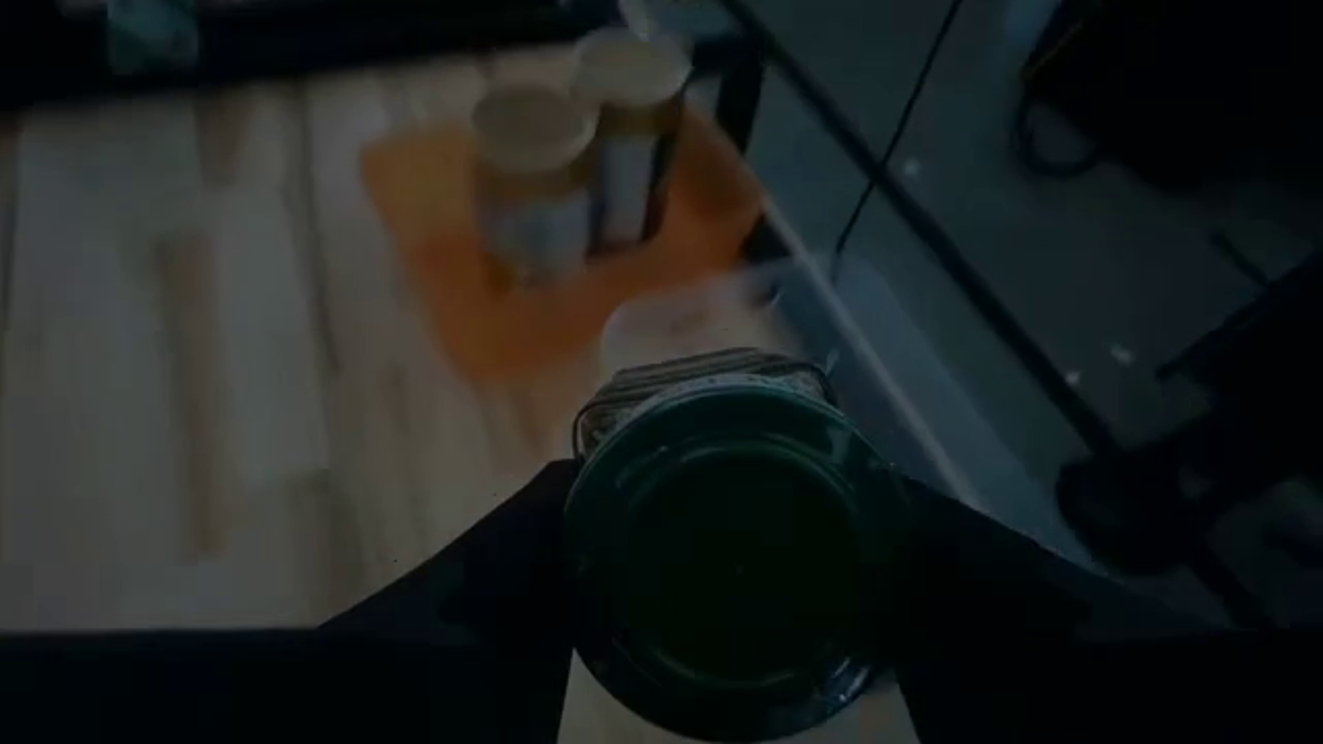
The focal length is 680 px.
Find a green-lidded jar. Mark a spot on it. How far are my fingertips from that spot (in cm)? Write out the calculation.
Where the fingertips would meet: pixel (734, 492), depth ≈ 10.9 cm
Green-lidded jar: pixel (736, 507), depth ≈ 8.0 cm
Ahead = object depth − fingertip depth = 8.0 − 10.9 = -2.9 cm
Right of the fingertips ≈ -0.3 cm
Down from the fingertips ≈ -0.3 cm
Distance = √(ahead² + right² + down²) = √((-2.9)² + (-0.3)² + (-0.3)²) = 2.9 cm
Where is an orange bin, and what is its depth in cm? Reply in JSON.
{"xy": [507, 327], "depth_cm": 36.5}
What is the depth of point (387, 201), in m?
0.366
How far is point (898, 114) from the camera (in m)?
1.966
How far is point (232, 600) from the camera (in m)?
0.282
